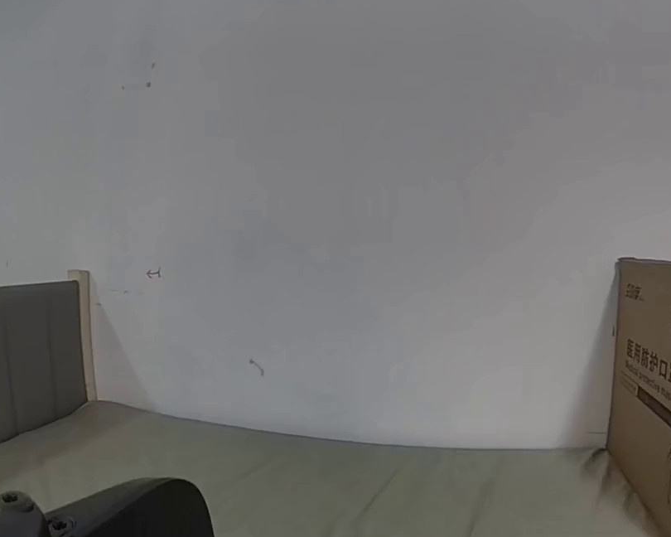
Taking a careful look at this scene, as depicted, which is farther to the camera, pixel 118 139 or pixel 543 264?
pixel 118 139

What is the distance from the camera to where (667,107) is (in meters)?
0.931

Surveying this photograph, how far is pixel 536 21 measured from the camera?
1.017 meters

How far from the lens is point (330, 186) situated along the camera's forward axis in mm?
1175

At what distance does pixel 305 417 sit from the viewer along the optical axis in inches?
48.00

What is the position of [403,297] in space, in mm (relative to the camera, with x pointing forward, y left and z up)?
(1137, -164, -72)

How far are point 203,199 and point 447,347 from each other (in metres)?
0.752

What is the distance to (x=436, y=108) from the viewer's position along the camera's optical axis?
3.599ft

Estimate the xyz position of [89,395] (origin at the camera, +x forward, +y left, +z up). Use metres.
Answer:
(1.359, 0.790, -0.387)

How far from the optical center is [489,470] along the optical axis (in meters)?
0.957

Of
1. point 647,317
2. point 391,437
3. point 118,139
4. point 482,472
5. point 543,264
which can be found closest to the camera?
point 647,317

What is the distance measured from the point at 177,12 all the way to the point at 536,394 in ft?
4.887

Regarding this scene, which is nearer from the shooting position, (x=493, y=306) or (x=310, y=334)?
(x=493, y=306)

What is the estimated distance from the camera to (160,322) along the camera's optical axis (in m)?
1.323

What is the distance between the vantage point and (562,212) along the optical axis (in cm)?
102.6

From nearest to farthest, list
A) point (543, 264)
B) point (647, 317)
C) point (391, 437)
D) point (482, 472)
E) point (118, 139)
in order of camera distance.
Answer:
point (647, 317), point (482, 472), point (543, 264), point (391, 437), point (118, 139)

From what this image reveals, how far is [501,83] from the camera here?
1.050 meters

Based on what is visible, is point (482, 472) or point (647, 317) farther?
point (482, 472)

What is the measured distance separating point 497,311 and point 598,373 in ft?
1.011

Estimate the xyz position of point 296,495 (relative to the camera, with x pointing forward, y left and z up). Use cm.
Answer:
(88.3, 9.8, -44.3)

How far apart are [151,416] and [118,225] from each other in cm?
54.4

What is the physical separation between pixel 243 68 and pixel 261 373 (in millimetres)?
812

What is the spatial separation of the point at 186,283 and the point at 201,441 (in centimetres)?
41.8
